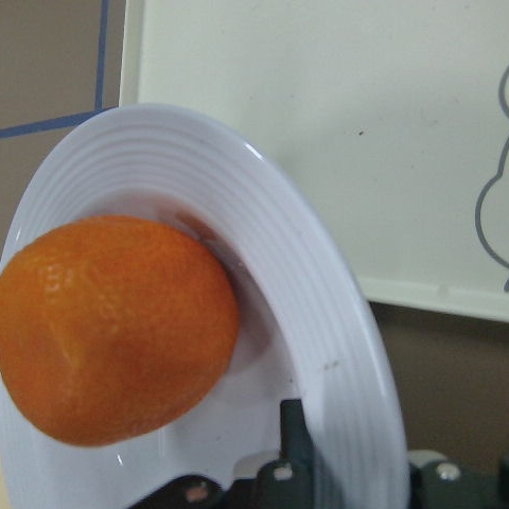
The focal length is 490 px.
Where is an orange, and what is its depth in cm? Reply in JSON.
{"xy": [113, 310], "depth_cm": 14.0}
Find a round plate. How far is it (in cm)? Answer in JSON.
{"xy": [161, 163], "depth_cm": 15.5}
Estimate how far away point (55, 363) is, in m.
0.139
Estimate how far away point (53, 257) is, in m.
0.147
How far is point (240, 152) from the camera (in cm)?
13.2
